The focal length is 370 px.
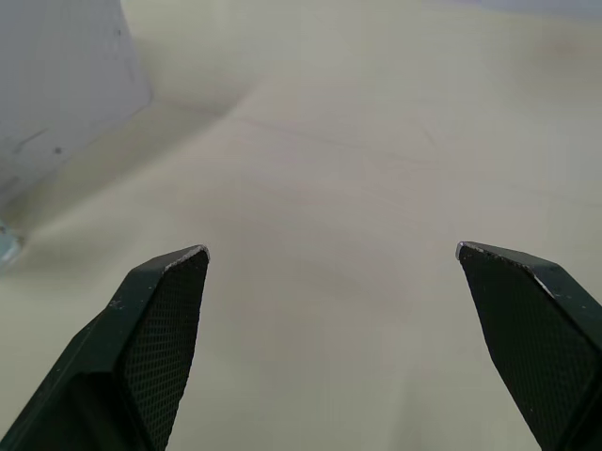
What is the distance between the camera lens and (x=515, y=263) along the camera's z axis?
76 mm

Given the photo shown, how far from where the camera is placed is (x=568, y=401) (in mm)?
61

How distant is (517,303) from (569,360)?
15mm

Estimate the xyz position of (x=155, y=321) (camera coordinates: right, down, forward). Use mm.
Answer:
(-26, 18, 66)

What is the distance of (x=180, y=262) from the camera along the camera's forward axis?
0.264ft

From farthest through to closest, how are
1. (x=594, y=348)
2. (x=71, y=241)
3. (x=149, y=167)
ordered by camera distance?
(x=149, y=167) > (x=71, y=241) > (x=594, y=348)

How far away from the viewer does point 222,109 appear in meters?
0.35

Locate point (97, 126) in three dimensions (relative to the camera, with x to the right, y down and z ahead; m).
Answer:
(-0.172, -0.081, 0.309)

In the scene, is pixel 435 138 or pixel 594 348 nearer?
pixel 594 348

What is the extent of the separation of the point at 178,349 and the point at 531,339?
7.0 cm

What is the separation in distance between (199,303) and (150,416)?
0.03 meters

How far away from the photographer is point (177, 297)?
0.08 m

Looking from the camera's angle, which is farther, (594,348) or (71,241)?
(71,241)

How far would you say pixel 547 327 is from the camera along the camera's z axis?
66mm

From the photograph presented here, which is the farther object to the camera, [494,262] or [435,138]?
[435,138]

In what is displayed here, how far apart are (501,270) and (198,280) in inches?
2.82

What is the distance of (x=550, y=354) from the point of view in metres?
0.07

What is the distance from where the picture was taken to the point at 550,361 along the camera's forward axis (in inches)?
2.57

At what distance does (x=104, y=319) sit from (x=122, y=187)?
24.0 cm

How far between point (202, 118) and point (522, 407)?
0.33 meters

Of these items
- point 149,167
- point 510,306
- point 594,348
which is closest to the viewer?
point 594,348

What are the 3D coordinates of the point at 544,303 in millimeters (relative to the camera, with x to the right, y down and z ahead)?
(45, 15, 67)

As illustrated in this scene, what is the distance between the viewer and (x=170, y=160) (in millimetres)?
299
